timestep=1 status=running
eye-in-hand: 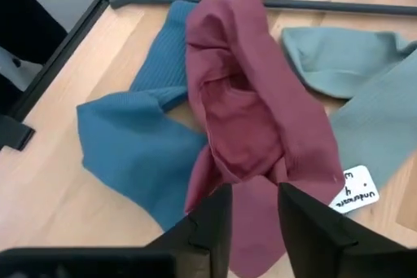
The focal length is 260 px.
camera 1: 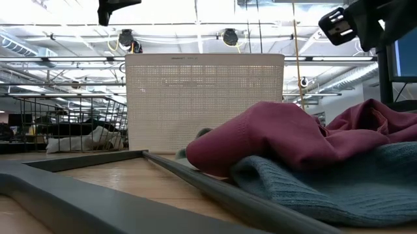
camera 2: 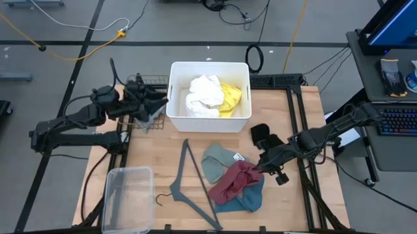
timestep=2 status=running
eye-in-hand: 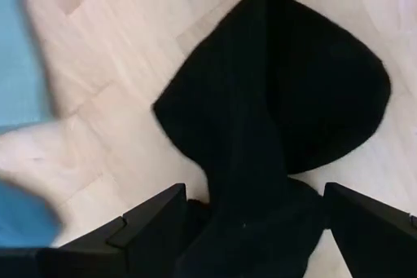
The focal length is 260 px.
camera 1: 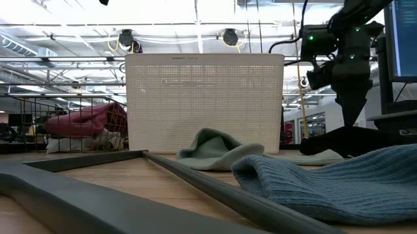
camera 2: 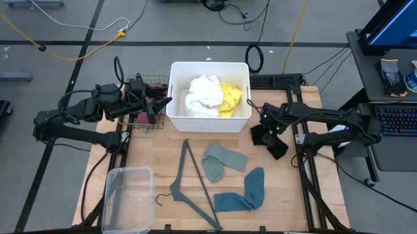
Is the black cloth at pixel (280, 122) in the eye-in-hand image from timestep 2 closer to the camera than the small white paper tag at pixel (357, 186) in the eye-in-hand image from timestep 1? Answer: yes
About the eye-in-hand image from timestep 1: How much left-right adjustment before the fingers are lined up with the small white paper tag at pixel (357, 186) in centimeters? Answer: right: 11.2 cm
